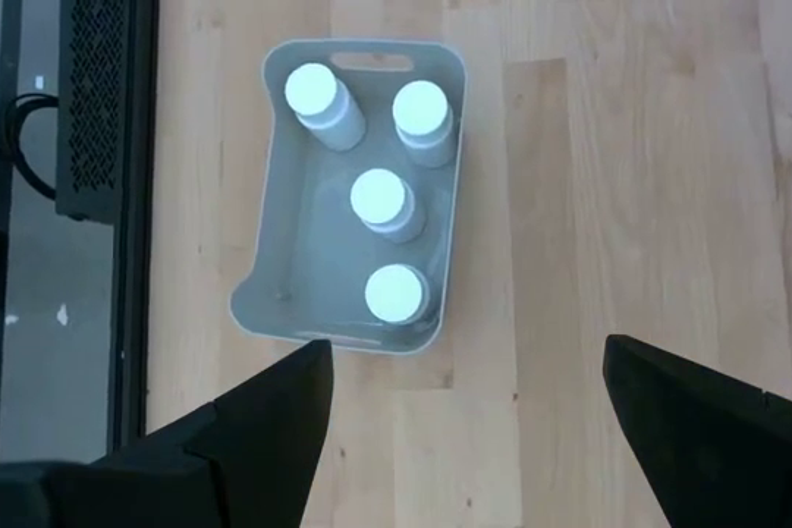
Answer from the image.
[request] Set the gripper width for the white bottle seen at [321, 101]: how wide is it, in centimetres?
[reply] 4 cm
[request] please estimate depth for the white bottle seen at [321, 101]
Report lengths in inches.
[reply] 12 in
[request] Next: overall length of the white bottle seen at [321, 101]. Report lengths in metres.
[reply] 0.07 m
